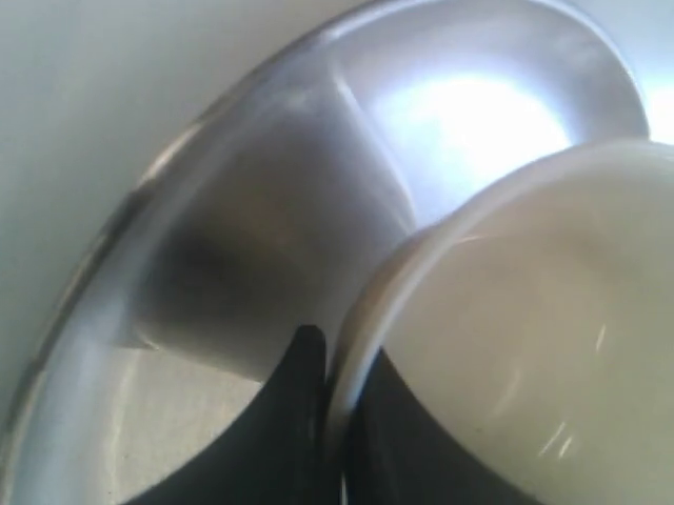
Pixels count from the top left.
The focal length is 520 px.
farther of the spot at pixel <412, 42> and the spot at pixel <134, 190>:
The spot at pixel <412, 42>.
the spot at pixel <479, 468> ↔ the spot at pixel <412, 42> distance:
10.7 cm.
distance from camera to the spot at pixel <251, 422>:
7.8 cm.
direct distance the spot at pixel <251, 422>–the spot at pixel <214, 447>:
0.8 cm.
